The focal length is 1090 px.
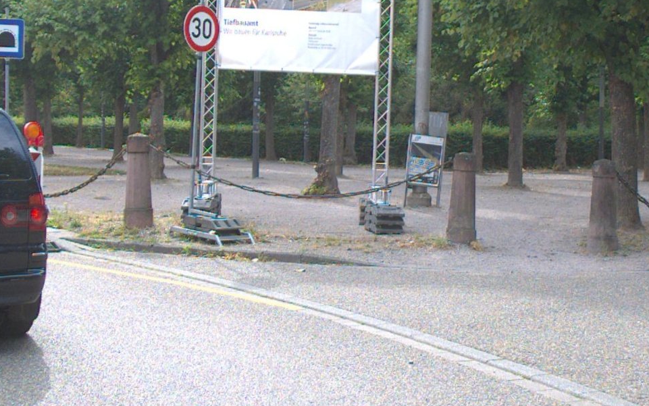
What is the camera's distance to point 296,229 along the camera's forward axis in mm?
15512

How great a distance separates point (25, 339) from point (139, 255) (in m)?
5.40

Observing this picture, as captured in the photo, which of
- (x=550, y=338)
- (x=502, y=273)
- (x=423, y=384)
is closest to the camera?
(x=423, y=384)

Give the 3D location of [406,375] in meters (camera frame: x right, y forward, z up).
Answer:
(0.52, 6.93, -1.03)

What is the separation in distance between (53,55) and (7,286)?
67.2 ft

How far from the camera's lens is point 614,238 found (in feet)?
45.7

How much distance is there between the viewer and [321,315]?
9192 mm

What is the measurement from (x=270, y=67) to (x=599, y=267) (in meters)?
5.60

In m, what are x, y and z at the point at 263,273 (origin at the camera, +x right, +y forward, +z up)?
(-0.64, 11.59, -0.70)

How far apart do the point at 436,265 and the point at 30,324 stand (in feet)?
20.1

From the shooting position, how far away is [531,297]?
10.2m

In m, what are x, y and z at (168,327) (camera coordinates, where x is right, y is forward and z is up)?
(-1.21, 8.57, -0.92)

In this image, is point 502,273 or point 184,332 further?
point 502,273

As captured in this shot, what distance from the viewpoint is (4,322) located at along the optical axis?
7913 mm

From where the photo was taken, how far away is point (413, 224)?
16.7m

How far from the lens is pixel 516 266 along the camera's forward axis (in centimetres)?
1280

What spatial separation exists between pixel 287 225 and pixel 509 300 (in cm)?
643

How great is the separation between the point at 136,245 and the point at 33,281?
6456 millimetres

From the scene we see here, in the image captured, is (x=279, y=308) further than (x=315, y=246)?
No

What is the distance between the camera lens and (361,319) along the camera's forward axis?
29.4ft

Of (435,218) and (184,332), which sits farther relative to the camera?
(435,218)

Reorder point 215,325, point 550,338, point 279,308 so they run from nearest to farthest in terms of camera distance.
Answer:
point 550,338, point 215,325, point 279,308

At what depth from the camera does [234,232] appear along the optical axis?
1377 cm
